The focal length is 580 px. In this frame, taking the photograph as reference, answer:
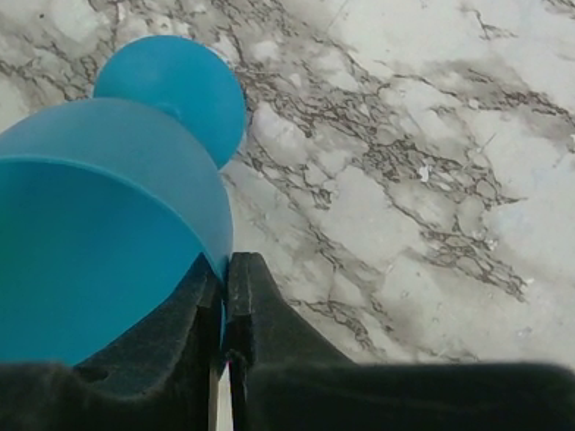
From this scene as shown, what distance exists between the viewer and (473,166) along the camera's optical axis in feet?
1.071

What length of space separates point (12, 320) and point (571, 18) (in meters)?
0.314

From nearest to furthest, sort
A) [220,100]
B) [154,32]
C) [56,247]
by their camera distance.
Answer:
[56,247] < [220,100] < [154,32]

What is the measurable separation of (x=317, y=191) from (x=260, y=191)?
1.27 inches

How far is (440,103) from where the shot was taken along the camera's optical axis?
12.70 inches

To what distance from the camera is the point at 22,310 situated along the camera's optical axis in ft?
0.544

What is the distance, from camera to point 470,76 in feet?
1.054

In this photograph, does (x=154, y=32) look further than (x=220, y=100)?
Yes

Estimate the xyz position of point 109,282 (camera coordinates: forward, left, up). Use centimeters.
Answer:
(18.1, 5.7, -2.1)

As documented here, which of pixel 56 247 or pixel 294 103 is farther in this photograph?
pixel 294 103

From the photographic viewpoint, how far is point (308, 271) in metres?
0.331

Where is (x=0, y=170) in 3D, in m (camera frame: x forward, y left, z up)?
(0.162, 0.083, 0.013)

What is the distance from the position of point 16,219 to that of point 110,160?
67mm

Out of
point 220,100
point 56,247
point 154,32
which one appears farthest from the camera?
point 154,32

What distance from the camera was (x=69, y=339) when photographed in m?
0.169

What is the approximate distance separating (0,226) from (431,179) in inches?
9.13

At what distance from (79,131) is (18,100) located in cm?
21.8

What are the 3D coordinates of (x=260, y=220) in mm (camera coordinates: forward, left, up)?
(328, 16, -3)

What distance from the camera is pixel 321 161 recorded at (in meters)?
0.325

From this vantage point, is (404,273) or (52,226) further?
(404,273)

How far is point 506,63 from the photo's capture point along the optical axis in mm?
321

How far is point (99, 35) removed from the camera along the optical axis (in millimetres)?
315

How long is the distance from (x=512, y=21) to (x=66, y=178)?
0.840 feet
